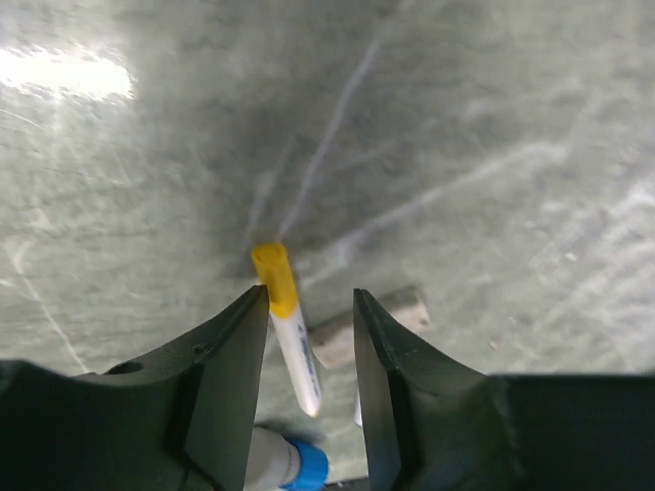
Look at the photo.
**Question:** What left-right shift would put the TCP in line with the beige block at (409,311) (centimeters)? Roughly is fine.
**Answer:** 4 centimeters to the right

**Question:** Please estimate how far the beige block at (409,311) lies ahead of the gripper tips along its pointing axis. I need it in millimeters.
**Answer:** 11 millimeters

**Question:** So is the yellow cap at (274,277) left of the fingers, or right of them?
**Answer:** left

